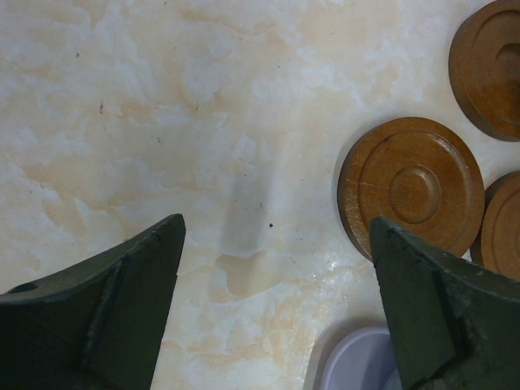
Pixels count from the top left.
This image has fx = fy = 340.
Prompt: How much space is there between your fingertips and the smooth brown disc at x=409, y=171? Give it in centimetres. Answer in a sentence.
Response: The smooth brown disc at x=409, y=171 lies roughly 13.1 cm from the fingertips.

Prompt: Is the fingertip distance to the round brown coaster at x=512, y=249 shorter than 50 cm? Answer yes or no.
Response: yes

